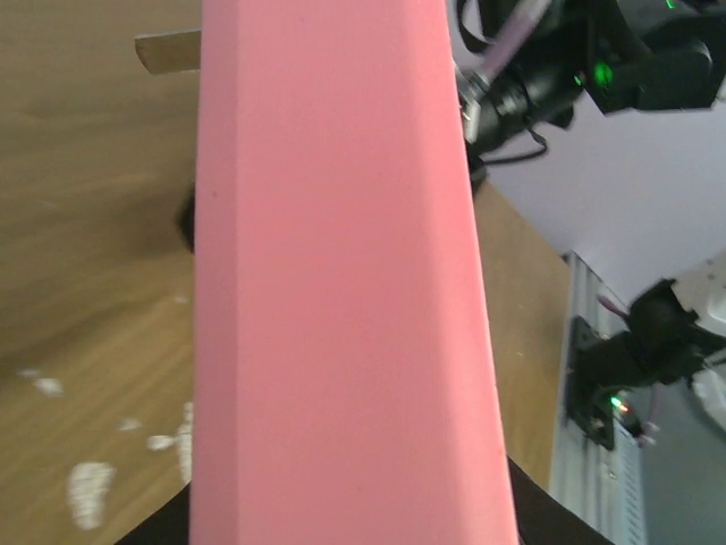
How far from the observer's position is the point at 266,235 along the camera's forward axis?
0.062 meters

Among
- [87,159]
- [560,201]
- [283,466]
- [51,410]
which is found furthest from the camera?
[560,201]

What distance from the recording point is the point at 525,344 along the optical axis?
1.656 ft

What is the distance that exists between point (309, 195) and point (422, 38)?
3.5 centimetres

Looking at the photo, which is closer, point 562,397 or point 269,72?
point 269,72

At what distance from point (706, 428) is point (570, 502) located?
475 millimetres

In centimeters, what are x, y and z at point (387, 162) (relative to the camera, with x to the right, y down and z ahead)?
(0.4, -1.7, 6.6)

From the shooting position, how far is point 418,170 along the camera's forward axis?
0.066 m

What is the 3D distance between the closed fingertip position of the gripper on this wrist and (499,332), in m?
0.418

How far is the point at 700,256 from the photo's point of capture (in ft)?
2.358

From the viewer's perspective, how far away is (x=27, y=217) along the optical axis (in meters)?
0.243

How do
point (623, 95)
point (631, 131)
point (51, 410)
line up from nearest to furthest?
point (51, 410)
point (623, 95)
point (631, 131)

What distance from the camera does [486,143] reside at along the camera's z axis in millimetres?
282

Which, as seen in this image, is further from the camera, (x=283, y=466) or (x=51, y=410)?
(x=51, y=410)

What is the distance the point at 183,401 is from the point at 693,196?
0.779 metres

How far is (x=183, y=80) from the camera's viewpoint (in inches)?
15.58

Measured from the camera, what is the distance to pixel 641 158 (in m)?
0.683

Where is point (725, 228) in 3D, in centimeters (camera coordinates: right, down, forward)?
(56.8, -7.6, 68.7)

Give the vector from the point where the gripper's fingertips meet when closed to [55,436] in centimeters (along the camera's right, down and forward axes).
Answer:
(-13.7, 3.7, 10.1)

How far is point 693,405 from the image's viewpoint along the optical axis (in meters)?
0.731

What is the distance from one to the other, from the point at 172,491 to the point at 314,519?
0.197 m

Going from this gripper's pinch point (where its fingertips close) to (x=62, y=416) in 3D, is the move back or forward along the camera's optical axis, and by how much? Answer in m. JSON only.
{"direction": "forward", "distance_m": 0.107}

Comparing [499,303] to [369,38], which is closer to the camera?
[369,38]

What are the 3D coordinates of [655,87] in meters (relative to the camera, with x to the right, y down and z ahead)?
(0.174, -0.112, 0.261)

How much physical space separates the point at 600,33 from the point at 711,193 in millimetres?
568

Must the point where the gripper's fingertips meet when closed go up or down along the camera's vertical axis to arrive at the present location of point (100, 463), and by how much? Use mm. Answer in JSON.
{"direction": "down", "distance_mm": 51}
